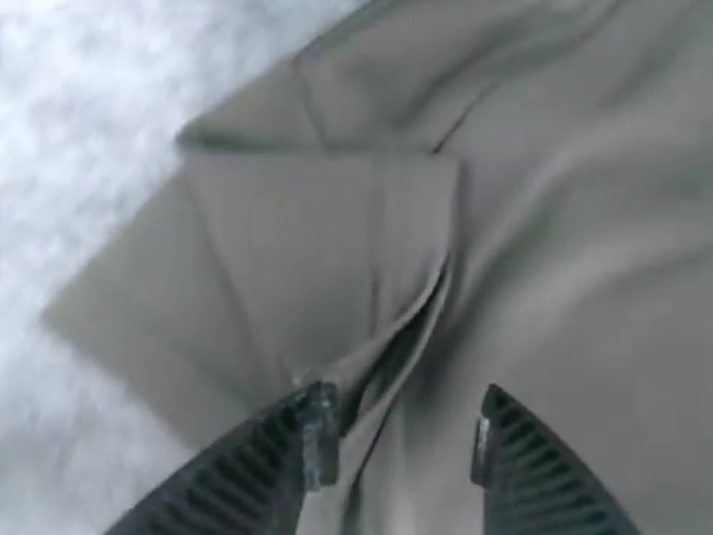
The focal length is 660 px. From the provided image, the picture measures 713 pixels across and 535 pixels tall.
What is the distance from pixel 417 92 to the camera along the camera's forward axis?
5.96 inches

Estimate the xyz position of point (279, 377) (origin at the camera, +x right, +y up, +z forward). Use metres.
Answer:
(-0.020, -0.029, 0.178)

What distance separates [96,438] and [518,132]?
13.6 cm

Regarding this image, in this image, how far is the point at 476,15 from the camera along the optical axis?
150 mm

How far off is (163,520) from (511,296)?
99 mm

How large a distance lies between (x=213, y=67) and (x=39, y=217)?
0.057m

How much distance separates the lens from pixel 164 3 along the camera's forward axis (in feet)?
0.510

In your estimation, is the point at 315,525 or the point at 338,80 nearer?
the point at 338,80

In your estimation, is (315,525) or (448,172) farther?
(315,525)

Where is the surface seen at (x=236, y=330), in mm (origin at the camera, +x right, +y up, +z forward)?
(-31, -16, 175)

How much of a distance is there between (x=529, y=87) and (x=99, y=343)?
0.124 metres

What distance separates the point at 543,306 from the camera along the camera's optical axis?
0.526 feet

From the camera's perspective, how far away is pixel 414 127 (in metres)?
0.154

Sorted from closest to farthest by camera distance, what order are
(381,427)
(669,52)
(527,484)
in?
1. (527,484)
2. (669,52)
3. (381,427)

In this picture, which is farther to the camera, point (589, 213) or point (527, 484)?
point (589, 213)

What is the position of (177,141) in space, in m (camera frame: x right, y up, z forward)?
(-0.043, 0.030, 0.163)

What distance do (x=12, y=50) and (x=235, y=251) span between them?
6.7 centimetres

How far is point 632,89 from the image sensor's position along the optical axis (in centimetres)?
15.0

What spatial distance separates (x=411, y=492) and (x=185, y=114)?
0.363ft

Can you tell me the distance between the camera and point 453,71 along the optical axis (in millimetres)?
150

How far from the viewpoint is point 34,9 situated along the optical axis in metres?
0.156

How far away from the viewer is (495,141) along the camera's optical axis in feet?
0.503

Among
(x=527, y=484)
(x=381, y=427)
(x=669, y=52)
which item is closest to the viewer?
(x=527, y=484)
